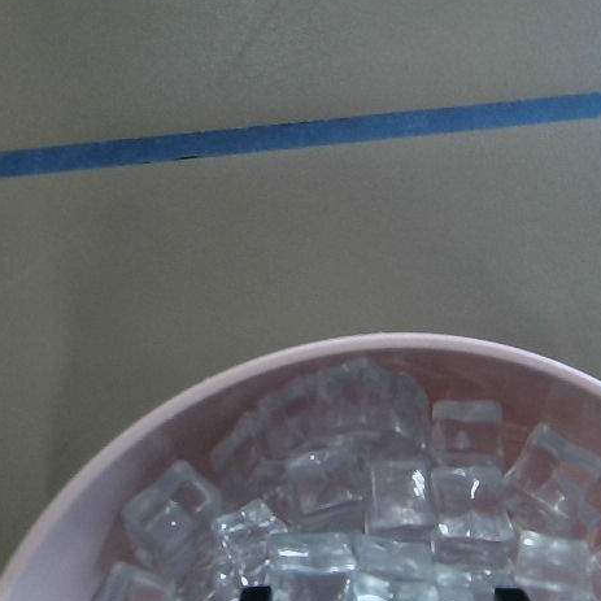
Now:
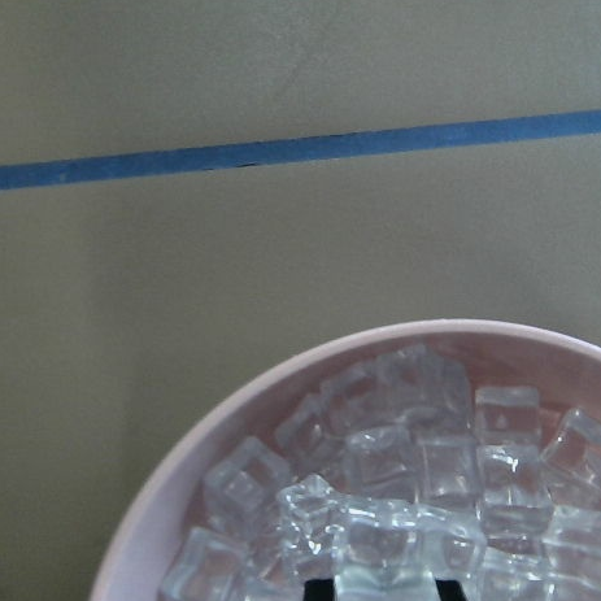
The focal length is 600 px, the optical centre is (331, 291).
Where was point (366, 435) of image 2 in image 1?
[312, 456]
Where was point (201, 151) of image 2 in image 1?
[136, 142]
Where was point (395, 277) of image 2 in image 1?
[350, 278]
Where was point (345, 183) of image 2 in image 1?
[295, 177]
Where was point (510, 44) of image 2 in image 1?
[475, 24]
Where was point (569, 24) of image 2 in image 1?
[538, 1]
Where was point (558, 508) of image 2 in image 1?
[523, 535]
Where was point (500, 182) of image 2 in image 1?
[464, 174]
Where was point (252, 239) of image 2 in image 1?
[193, 239]
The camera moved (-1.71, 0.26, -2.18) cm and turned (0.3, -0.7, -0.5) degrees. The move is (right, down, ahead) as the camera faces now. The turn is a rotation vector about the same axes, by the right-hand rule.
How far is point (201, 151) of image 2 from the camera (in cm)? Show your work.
In image 1: (136, 142)
Lens distortion: small
Corrected for the turn = (136, 142) rotated by (-0.3, 0.7, 0.5) degrees = (146, 144)
Shift in x = 146 - 201 = -55 px
Pixels from centre = 146 - 331 = -185 px
Depth = (focal length * move right - pixels from centre * move ahead) / shift = (600 * (-1.71) - (-185) * (-2.18)) / (-55) = (-1026 - 403.3) / (-55) = -1429.3 / (-55) = 26.0 cm
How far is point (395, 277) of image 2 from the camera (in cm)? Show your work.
In image 1: (350, 278)
Lens distortion: small
Corrected for the turn = (350, 278) rotated by (-0.3, 0.7, 0.5) degrees = (357, 281)
Shift in x = 357 - 395 = -38 px
Pixels from centre = 357 - 331 = 26 px
Depth = (focal length * move right - pixels from centre * move ahead) / shift = (600 * (-1.71) - 26 * (-2.18)) / (-38) = (-1026 - (-56.68)) / (-38) = -969.32 / (-38) = 25.5 cm
